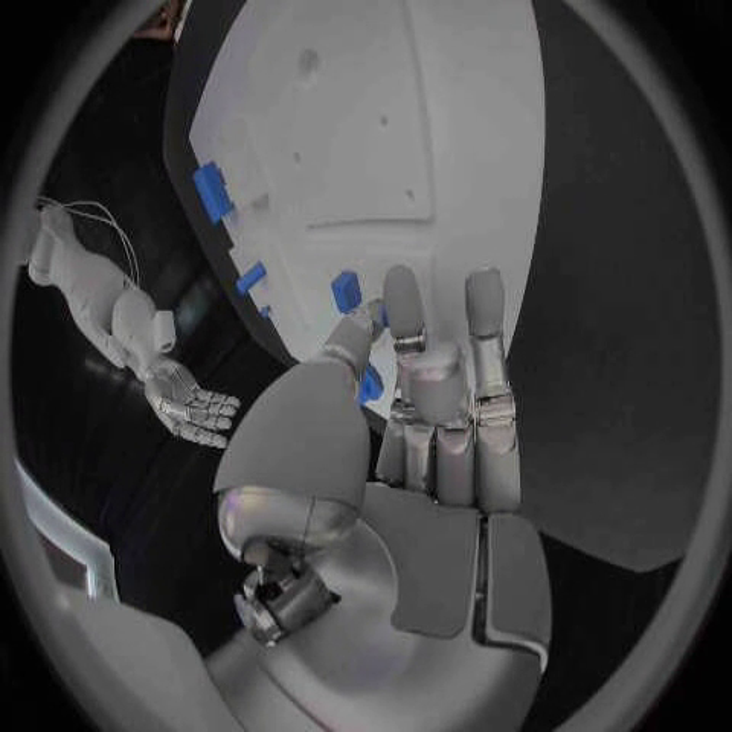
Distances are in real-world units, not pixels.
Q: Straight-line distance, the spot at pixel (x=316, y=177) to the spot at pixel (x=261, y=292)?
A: 0.20 meters.
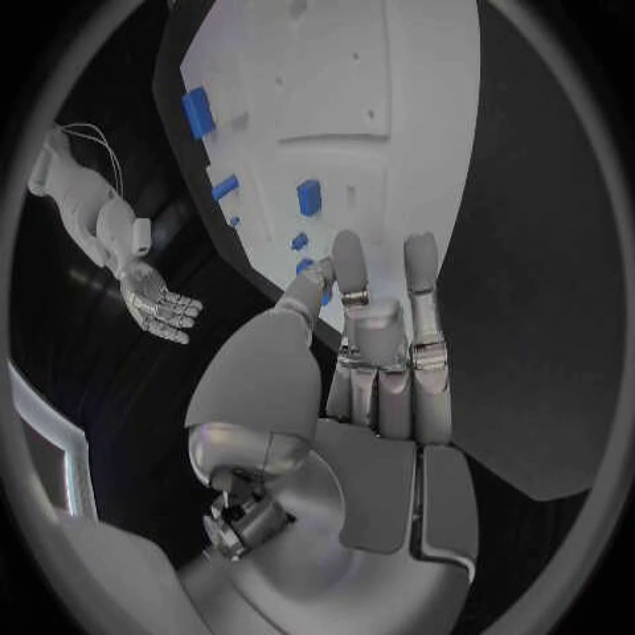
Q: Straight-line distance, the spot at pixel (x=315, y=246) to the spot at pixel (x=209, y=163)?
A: 0.28 meters.
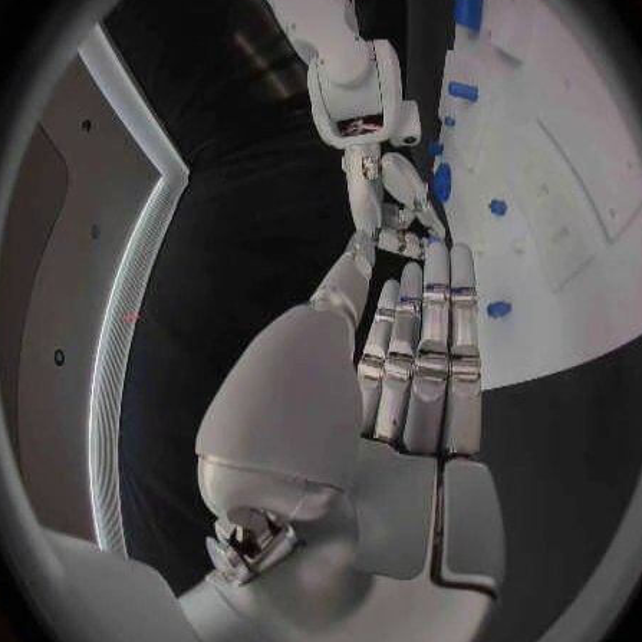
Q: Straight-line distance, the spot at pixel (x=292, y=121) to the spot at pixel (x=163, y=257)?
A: 1.14 meters.
